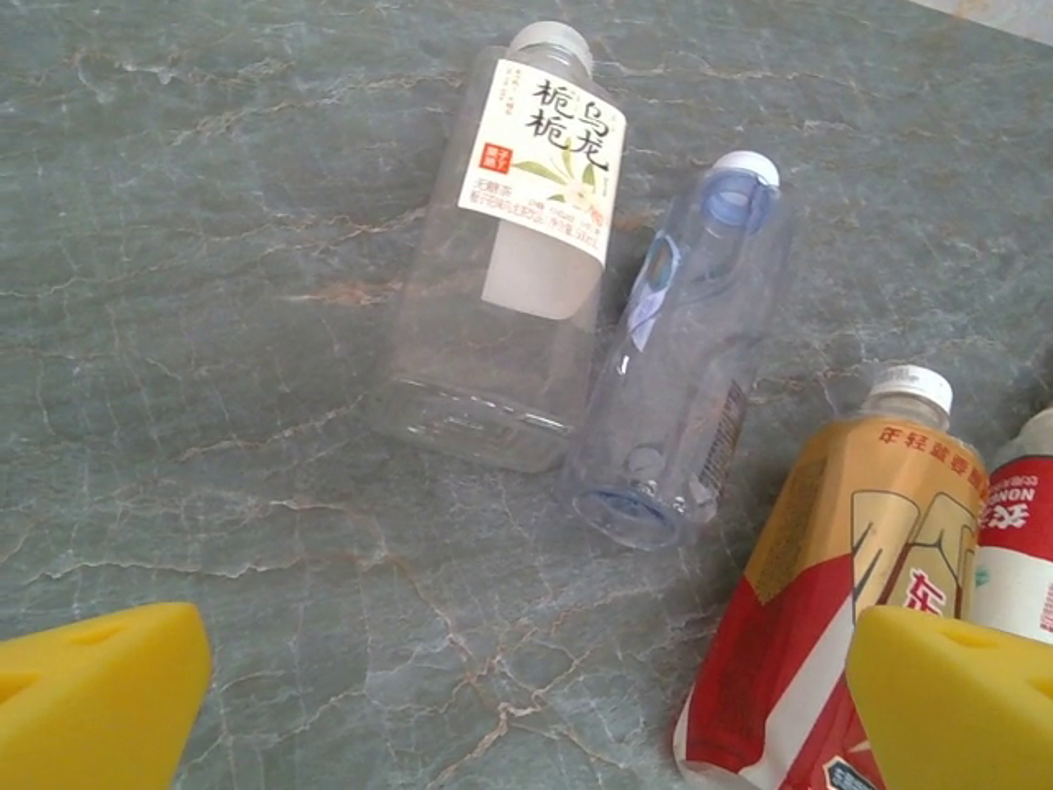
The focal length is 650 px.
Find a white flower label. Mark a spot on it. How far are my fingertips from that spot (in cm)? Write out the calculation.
Where the fingertips would meet: pixel (526, 636), depth ≈ 9.4 cm
White flower label: pixel (547, 155), depth ≈ 24.0 cm
Forward = object depth − fingertip depth = 24.0 − 9.4 = 14.6 cm
Right of the fingertips ≈ 0.9 cm
Down from the fingertips ≈ -12.4 cm
Distance = √(forward² + right² + down²) = √(14.6² + 0.9² + (-12.4)²) = 19.2 cm
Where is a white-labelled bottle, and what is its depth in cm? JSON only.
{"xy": [484, 371], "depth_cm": 20.3}
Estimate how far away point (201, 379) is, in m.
0.224
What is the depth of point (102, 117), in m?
0.250
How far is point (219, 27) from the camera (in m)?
0.283
